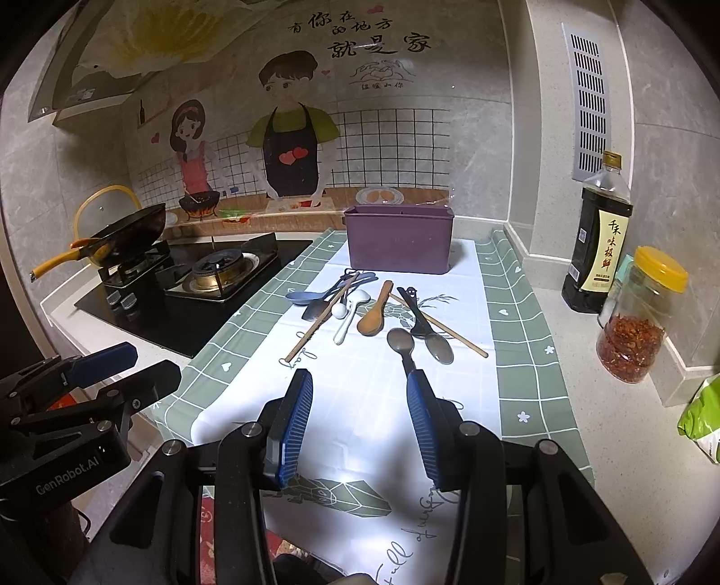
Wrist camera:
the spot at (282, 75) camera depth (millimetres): 499
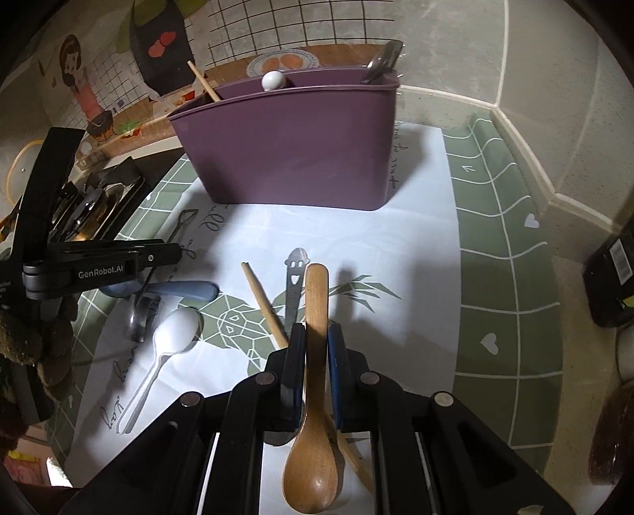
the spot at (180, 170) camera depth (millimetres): 290
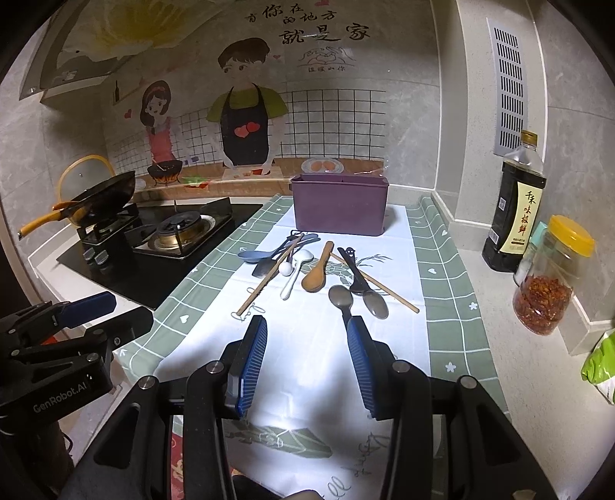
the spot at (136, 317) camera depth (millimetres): 124
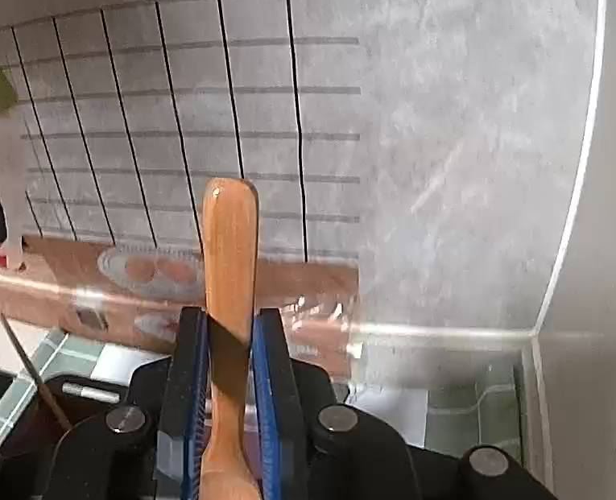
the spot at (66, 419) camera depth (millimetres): 278
